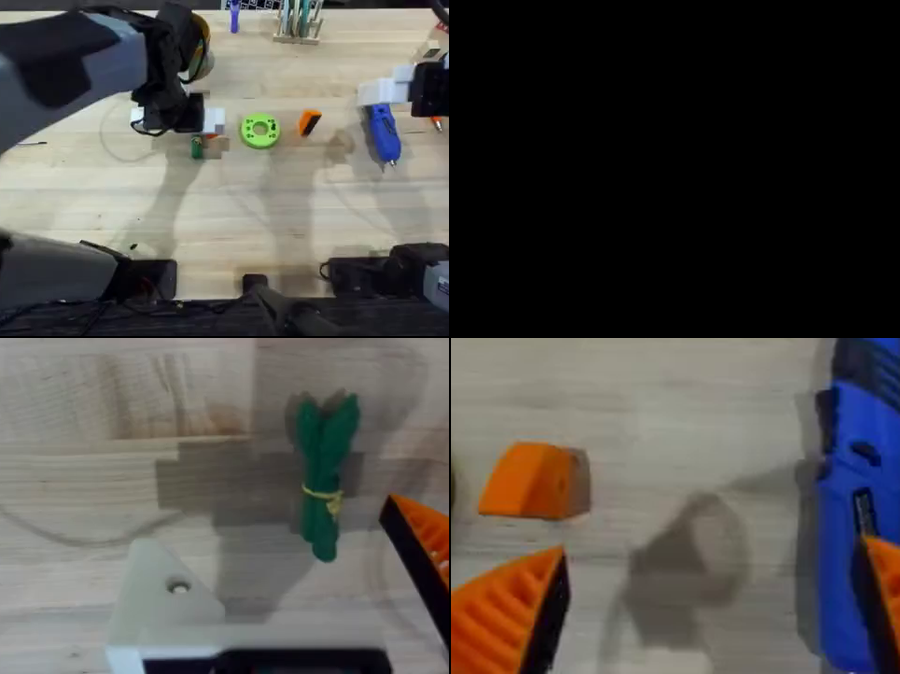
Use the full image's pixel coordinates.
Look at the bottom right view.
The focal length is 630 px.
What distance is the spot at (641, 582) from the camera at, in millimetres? About 371 mm
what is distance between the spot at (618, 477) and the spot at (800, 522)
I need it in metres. About 0.11 m
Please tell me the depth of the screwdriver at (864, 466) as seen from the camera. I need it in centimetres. About 33 cm
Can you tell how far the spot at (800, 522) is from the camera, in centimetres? About 37 cm
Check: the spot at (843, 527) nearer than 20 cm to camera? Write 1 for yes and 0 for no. 0
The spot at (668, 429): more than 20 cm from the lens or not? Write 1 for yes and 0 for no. 1
